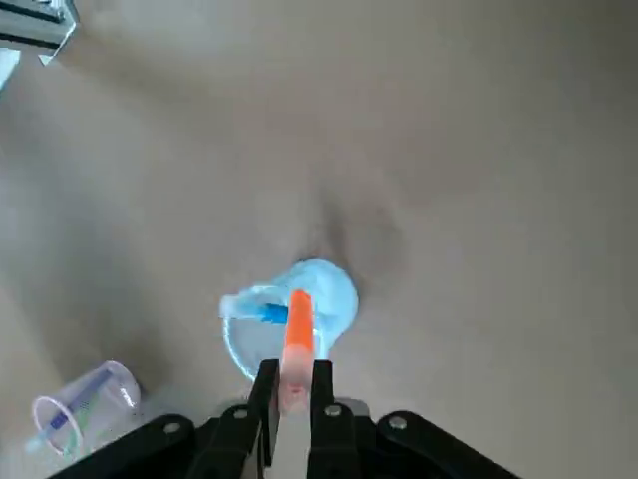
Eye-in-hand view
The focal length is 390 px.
<question>I need to know: is the pen at 267,314 over 5.5 inches from the camera?</question>
<answer>Yes</answer>
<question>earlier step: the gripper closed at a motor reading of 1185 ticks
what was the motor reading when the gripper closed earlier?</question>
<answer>1185 ticks</answer>
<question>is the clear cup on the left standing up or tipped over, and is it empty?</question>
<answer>not empty, but can't tell if it's tipped</answer>
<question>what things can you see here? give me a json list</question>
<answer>["black gripper", "orange-tipped pen or marker", "light blue cup", "clear cup with blue and green sticks in it", "metal frame piece", "grey surface"]</answer>
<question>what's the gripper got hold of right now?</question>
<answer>it's holding a pen-like object with an orange end and a pale, see-through part.</answer>
